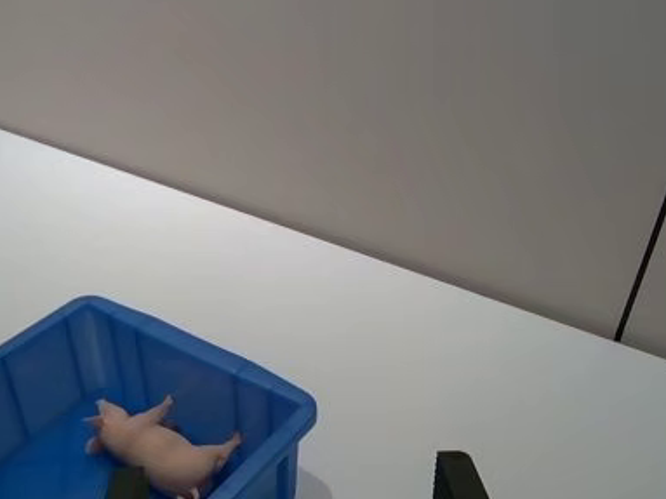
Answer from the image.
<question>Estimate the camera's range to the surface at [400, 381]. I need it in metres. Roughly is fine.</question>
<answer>0.48 metres</answer>
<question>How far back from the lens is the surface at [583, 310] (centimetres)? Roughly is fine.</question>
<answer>54 centimetres</answer>
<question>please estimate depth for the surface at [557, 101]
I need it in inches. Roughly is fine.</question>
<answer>19 inches</answer>
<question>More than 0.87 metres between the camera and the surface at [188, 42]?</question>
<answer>no</answer>
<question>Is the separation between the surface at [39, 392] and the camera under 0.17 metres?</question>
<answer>no</answer>
